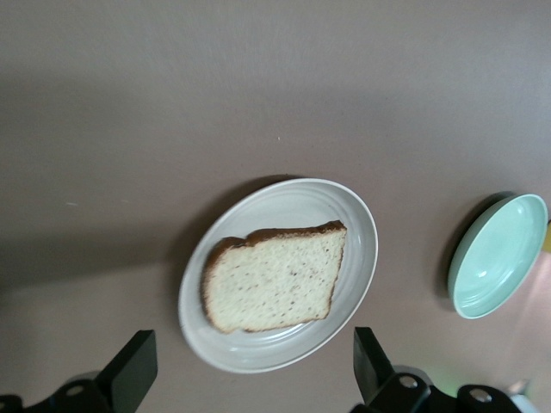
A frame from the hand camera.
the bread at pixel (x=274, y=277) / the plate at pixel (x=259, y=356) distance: 9.0cm.
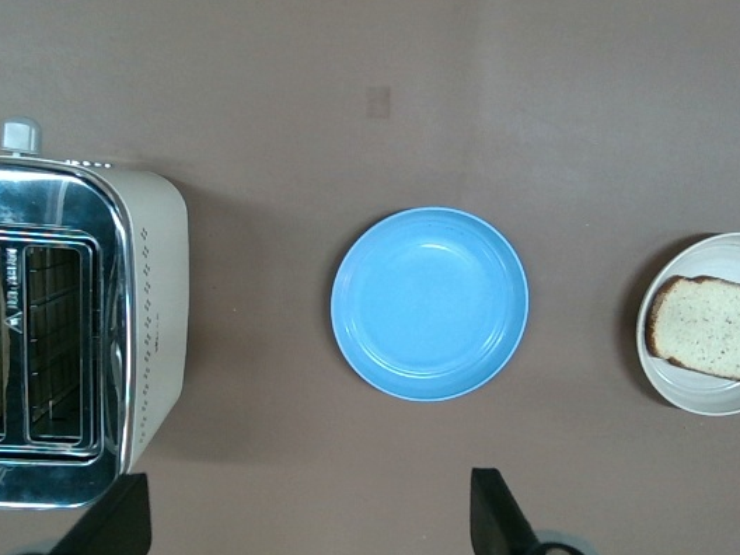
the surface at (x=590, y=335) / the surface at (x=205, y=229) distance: 41.8cm.
